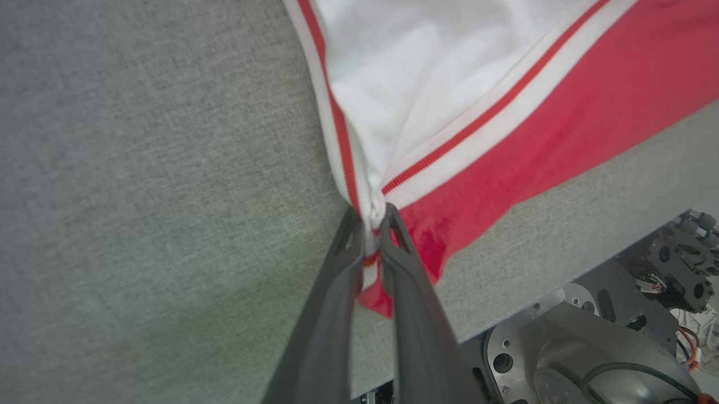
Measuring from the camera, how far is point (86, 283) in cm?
9.4

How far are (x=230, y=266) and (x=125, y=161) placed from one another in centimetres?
4.9

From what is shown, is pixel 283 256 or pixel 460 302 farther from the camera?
pixel 460 302

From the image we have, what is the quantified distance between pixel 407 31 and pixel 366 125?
0.04 meters

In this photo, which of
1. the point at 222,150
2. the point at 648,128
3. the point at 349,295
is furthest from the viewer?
the point at 648,128

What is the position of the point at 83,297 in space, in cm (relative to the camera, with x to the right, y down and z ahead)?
(-9.7, 3.4, 9.5)

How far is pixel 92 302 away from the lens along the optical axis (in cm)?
9.6

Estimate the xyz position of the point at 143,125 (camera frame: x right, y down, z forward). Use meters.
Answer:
(-0.070, -0.025, 0.088)

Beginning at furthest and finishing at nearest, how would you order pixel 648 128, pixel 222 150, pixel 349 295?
1. pixel 648 128
2. pixel 222 150
3. pixel 349 295

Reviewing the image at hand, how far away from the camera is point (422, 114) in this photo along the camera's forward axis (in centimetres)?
10.1

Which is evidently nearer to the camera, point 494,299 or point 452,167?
point 452,167

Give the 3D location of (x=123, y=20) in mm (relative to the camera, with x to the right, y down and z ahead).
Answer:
(-74, -57, 82)

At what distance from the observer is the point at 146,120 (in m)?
0.09

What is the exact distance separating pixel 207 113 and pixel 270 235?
1.84 inches

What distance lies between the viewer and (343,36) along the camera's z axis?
0.09 m

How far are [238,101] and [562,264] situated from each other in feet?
0.52

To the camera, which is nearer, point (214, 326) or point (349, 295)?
point (349, 295)

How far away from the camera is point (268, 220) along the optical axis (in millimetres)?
101

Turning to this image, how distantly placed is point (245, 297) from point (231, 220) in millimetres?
30

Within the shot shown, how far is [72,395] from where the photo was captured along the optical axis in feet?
0.33

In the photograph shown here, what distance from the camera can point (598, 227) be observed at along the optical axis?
0.13 metres

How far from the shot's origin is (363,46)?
0.298 feet

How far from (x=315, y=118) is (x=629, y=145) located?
0.481 ft
